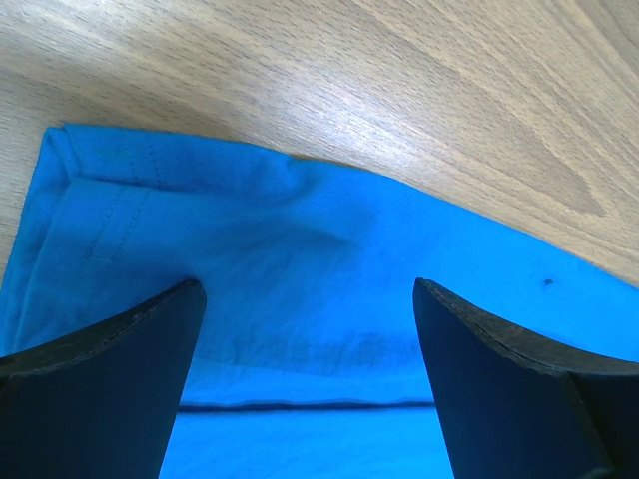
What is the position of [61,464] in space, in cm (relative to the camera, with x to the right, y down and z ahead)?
(-5.0, 4.2, 7.4)

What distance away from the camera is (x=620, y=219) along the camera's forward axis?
0.241m

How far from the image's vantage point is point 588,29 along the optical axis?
0.578 feet

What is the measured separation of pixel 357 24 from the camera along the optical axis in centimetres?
13.7

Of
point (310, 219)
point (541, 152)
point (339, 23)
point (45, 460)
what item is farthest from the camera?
point (541, 152)

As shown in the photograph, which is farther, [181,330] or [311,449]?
[311,449]

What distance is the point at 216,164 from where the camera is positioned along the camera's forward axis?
0.443ft

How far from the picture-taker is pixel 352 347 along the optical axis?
0.194 metres

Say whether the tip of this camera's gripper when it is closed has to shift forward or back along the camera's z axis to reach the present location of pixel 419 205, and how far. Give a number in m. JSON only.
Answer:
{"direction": "forward", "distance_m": 0.027}

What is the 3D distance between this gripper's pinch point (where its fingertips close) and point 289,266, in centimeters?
1.8

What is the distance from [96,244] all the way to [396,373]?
15.6 centimetres

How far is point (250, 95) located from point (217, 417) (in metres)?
0.141

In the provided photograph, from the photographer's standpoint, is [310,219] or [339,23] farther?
[310,219]

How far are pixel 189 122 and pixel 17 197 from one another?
0.187 ft

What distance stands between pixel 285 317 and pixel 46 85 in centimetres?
11.7

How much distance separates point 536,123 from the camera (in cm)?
18.6

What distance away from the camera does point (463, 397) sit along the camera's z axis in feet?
0.332

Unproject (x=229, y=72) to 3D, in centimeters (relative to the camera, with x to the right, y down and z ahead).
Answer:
(-3.1, -5.7, 12.8)

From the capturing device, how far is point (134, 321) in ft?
0.333

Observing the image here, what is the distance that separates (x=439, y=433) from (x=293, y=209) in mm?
191

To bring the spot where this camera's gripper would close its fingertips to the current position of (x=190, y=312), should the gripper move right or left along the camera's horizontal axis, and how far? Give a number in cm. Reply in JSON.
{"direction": "left", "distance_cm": 4.2}

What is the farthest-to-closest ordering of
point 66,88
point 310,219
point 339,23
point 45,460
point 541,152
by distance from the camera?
point 541,152 > point 310,219 > point 339,23 > point 66,88 > point 45,460

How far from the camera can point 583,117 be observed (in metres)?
0.196

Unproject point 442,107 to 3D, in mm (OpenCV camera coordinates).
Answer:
(51, -58, 163)

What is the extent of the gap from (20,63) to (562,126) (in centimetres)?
22.1

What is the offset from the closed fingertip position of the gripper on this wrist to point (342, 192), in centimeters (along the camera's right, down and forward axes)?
(1.4, -3.7, 0.7)

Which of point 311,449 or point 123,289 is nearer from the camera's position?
point 123,289
